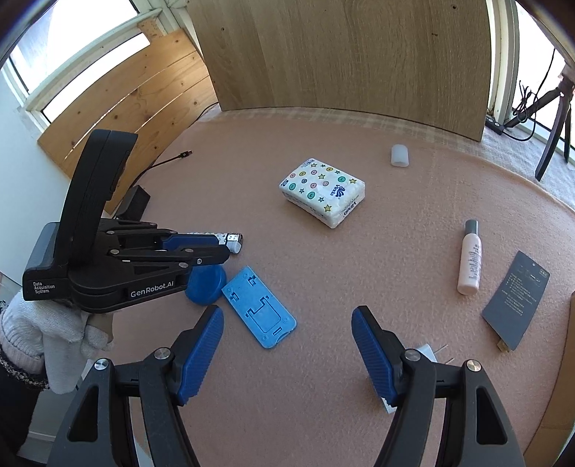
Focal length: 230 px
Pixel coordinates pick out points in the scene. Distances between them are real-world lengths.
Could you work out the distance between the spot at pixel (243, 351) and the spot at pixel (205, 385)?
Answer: They're about 5.6 centimeters apart.
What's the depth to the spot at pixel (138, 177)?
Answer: About 43.6 centimeters.
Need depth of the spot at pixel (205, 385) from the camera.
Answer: It's roughly 16.8 centimeters from the lens.
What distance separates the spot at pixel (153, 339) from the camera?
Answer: It's roughly 21.1 centimeters from the lens.
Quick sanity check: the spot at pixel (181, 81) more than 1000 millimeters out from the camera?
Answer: nope
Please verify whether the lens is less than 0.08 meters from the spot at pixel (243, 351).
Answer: nope
